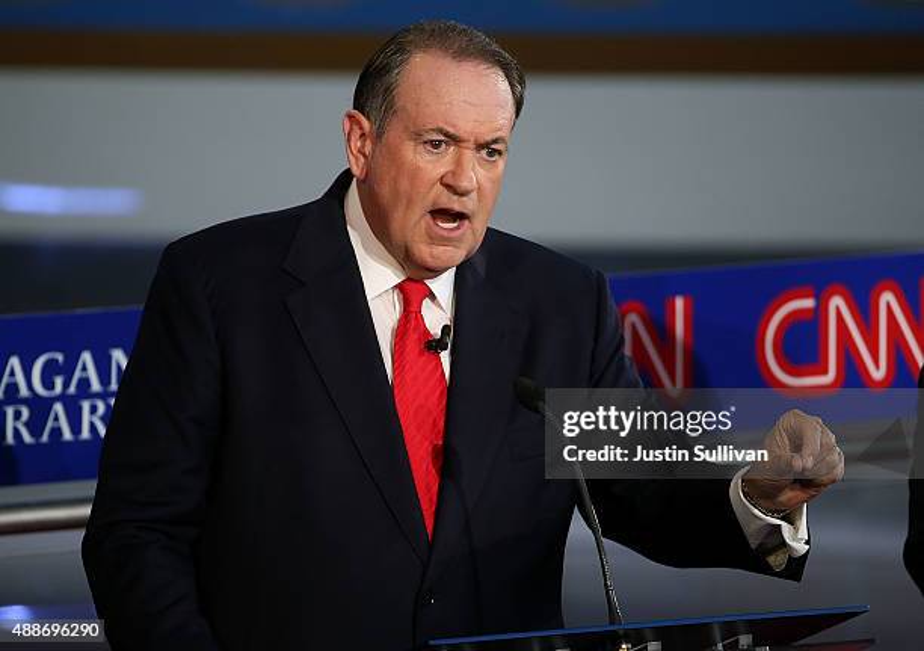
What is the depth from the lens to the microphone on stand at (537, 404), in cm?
770.4
